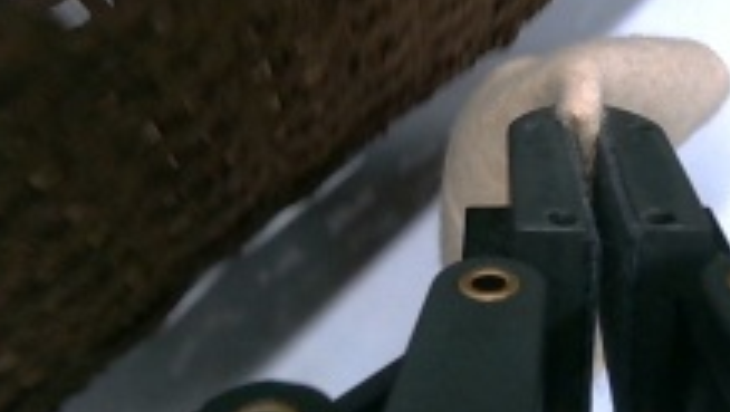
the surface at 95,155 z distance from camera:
137 millimetres
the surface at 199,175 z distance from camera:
162 millimetres
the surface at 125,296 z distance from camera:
174 millimetres
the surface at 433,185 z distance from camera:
207 millimetres
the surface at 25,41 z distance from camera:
111 millimetres
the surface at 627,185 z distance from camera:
85 millimetres
